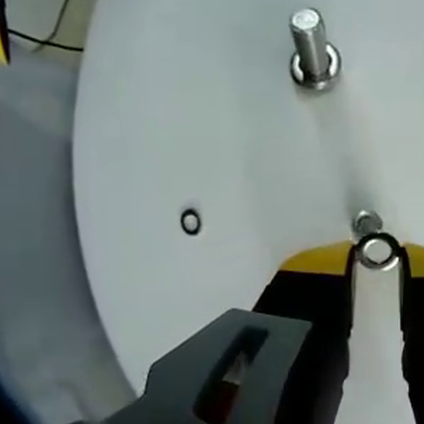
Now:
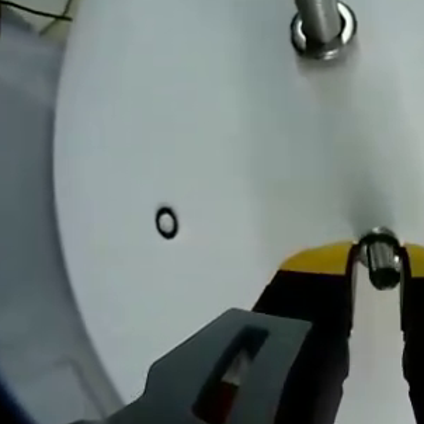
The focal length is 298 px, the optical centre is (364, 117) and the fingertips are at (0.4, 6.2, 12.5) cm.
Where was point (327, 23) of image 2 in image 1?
[319, 61]
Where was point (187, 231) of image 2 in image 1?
[208, 229]
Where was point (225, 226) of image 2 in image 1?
[241, 222]
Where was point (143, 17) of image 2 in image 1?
[155, 49]
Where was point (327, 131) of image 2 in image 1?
[322, 145]
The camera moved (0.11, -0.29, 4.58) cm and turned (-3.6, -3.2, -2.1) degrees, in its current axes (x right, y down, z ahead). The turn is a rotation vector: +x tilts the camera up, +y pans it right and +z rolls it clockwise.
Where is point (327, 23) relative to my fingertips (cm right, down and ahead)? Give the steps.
In image 1: (319, 61)
Lens distortion: too large to triangulate
Depth ≈ 13.3 cm
Right of the camera ≈ -1.7 cm
Down from the camera ≈ -4.4 cm
From the fingertips = (right, down, depth) − fingertips = (-1.7, -4.4, 13.3) − (0.4, 6.2, 12.5) = (-2.1, -10.6, 0.8) cm
Between the fingers? no
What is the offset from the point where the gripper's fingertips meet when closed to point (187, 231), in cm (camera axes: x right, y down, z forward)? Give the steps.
In image 1: (208, 229)
Lens distortion: too large to triangulate
Depth ≈ 14.1 cm
Right of the camera ≈ -10.3 cm
Down from the camera ≈ 6.6 cm
From the fingertips = (right, down, depth) − fingertips = (-10.3, 6.6, 14.1) − (0.4, 6.2, 12.5) = (-10.7, 0.4, 1.6) cm
Between the fingers? no
